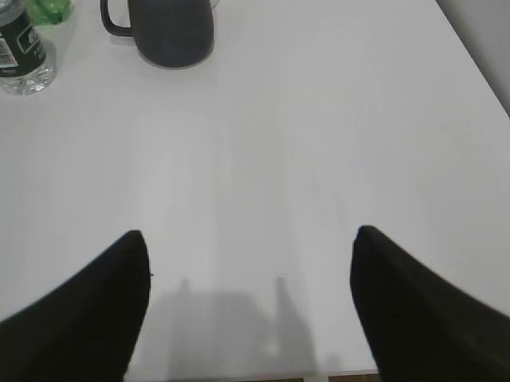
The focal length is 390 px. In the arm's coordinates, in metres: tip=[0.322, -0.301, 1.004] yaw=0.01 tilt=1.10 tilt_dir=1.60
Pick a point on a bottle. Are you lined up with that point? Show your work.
Bottle: at (27, 71)
Spot straight below the gripper: (257, 381)
Error right in the picture ≈ -0.212 m
Error up in the picture ≈ 0.261 m
Picture right, in the arm's axes = (cos(yaw), sin(yaw)) = (cos(0.01), sin(0.01)) = (1.000, 0.010)
Picture up, in the arm's axes = (-sin(yaw), cos(yaw)) = (-0.010, 1.000)
Move = error right × picture right + error up × picture up = -0.212 × (1.000, 0.010) + 0.261 × (-0.010, 1.000) = (-0.215, 0.259) m
New position = tip + move = (0.322, -0.301) + (-0.215, 0.259) = (0.107, -0.042) m
Length of the move = √((-0.215)² + 0.259²) = 0.337 m
Lined up (within 0.02 m)? 0.337 ≥ 0.02, so no
